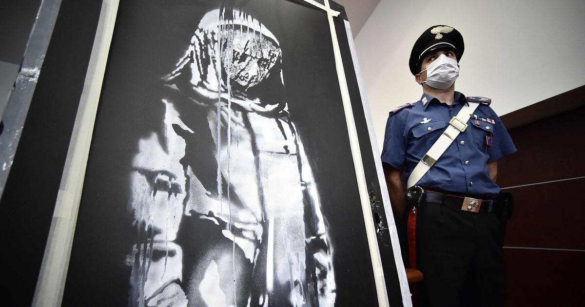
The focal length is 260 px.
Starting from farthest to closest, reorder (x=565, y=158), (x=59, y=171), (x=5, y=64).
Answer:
(x=5, y=64) > (x=565, y=158) > (x=59, y=171)

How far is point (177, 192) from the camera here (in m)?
0.49

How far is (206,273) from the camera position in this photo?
0.46m

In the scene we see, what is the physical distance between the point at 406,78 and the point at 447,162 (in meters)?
1.33

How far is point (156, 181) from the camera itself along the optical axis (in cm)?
48

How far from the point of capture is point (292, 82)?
71cm

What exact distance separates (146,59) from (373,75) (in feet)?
7.49

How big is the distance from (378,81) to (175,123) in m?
2.22

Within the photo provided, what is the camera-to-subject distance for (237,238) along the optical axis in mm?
505

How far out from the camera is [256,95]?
64cm

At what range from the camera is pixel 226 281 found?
1.55 ft

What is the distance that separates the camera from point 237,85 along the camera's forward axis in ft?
2.06

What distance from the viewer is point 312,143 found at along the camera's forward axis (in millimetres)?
661

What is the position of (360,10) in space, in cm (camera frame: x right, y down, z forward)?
(67, -141, 256)

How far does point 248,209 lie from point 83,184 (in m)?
0.29

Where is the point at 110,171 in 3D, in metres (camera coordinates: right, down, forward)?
(-0.32, 0.03, 0.46)

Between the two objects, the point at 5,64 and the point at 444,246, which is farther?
the point at 5,64

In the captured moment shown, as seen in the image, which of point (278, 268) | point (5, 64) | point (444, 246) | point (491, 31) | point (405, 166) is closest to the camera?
point (278, 268)

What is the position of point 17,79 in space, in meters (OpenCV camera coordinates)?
(-0.45, -0.12, 0.42)

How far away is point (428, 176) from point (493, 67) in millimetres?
1069

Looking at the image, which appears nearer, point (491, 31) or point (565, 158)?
point (565, 158)

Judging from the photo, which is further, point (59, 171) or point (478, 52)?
point (478, 52)

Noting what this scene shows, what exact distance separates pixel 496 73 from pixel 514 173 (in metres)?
0.57
